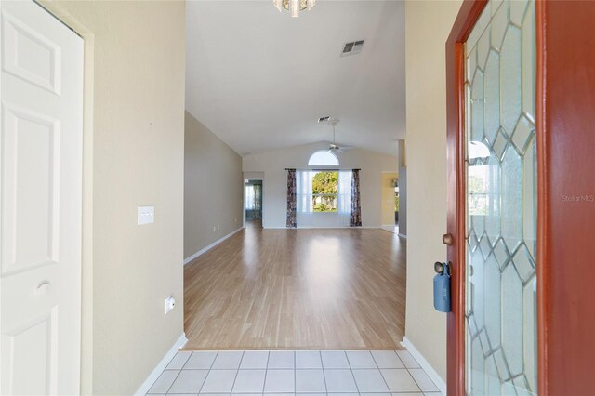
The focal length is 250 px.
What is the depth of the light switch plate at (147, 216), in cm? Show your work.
Edges: (146, 205), (146, 224)
Physical size ~ 11.1 cm
Size in pixels = 224 - 205 = 19 px
Depth = focal length * physical size / size in pixels = 250 * 11.1 / 19 = 146.1 cm
